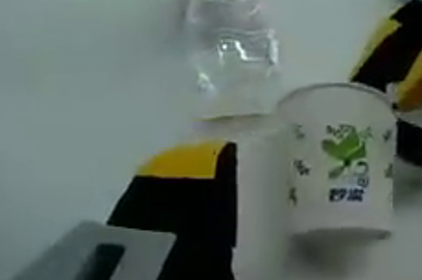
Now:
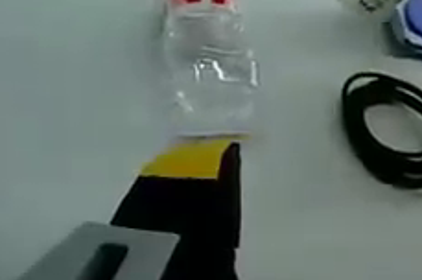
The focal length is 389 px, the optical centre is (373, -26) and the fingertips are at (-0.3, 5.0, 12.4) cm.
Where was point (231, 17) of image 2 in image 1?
out of view
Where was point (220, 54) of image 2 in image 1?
[242, 34]
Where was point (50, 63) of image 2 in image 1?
[73, 51]
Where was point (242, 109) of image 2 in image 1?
[263, 88]
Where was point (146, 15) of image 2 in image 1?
[168, 0]
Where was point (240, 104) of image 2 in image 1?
[261, 83]
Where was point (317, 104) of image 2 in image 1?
[337, 79]
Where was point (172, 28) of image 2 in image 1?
[194, 12]
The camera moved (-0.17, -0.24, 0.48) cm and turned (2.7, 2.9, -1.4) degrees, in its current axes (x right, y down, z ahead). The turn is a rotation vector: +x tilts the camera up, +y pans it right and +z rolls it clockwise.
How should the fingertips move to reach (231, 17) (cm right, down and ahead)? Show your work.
Same point in image 1: out of view, so can't triangulate
Depth ≈ 23.7 cm
Right of the camera ≈ -9.2 cm
Down from the camera ≈ 2.8 cm
Offset = (right, down, depth) − fingertips = (-9.2, 2.8, 23.7) − (-0.3, 5.0, 12.4) = (-8.9, -2.2, 11.3) cm
Between the fingers? no
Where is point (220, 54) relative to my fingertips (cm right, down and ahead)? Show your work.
Same point in image 1: (242, 34)
Lens distortion: too large to triangulate
Depth ≈ 21.4 cm
Right of the camera ≈ -9.1 cm
Down from the camera ≈ 4.7 cm
Offset = (right, down, depth) − fingertips = (-9.1, 4.7, 21.4) − (-0.3, 5.0, 12.4) = (-8.8, -0.3, 9.0) cm
Between the fingers? no
